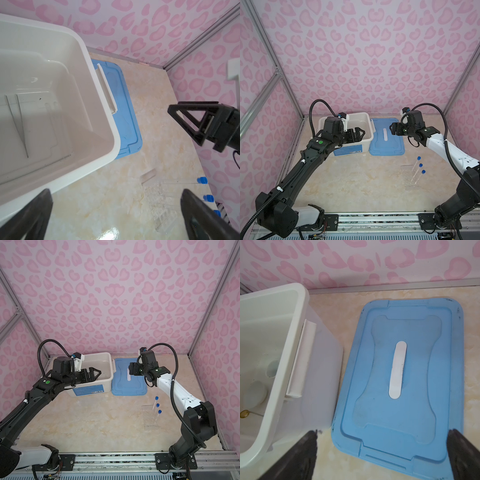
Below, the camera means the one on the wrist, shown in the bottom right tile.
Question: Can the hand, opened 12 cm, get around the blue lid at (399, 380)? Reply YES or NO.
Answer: NO

